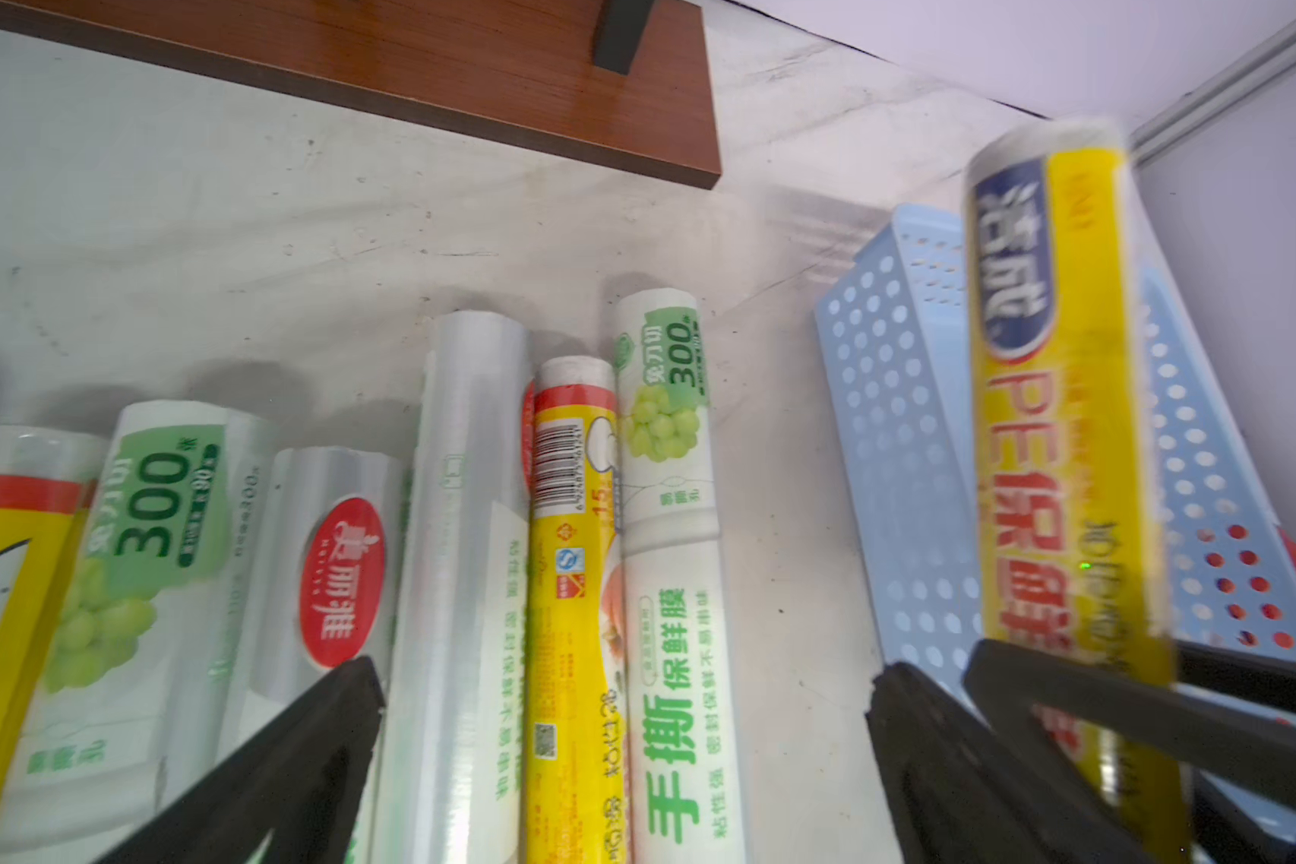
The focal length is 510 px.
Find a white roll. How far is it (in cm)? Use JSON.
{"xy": [449, 792], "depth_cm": 16.8}
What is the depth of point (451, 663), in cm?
17.9
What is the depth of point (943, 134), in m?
0.482
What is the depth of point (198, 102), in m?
0.256
